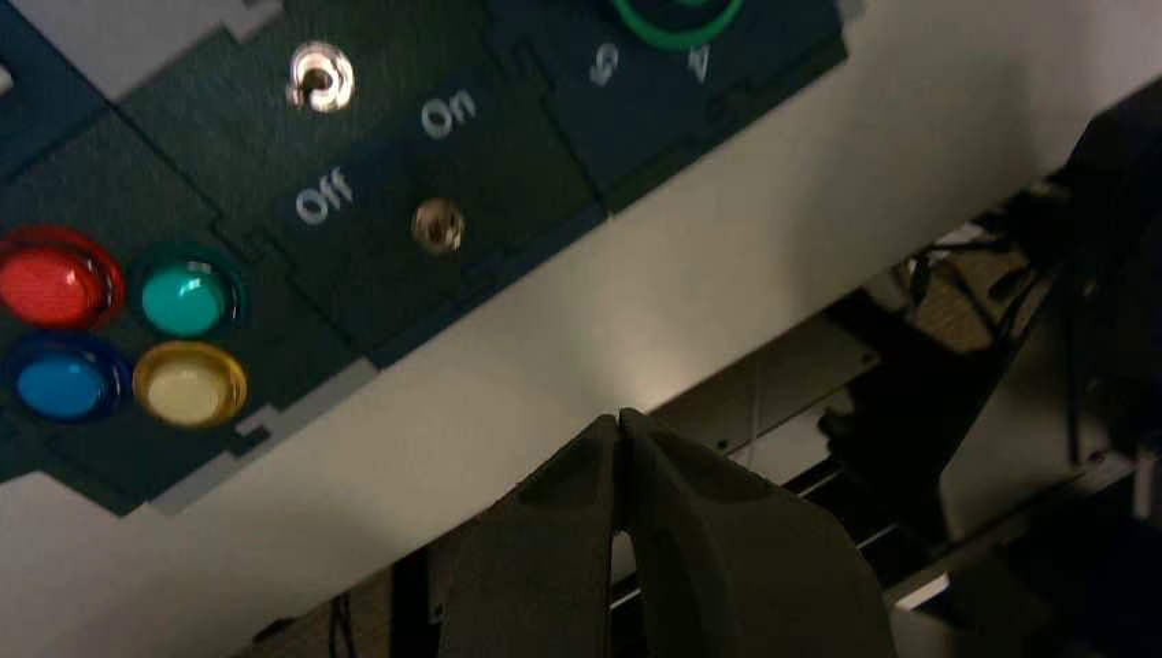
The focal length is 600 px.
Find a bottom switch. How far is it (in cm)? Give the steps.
Pixel: (437, 226)
Endpoints: (438, 198), (438, 254)
Apparent size = 254 − 198 = 56 px
Physical size ≈ 1.8 cm
Distance = focal length × physical size ÷ apparent size = 600 × 1.8 ÷ 56 = 19.3 cm
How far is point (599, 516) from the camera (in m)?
0.09
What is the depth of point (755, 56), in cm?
19.4
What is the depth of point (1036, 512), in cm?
34.3
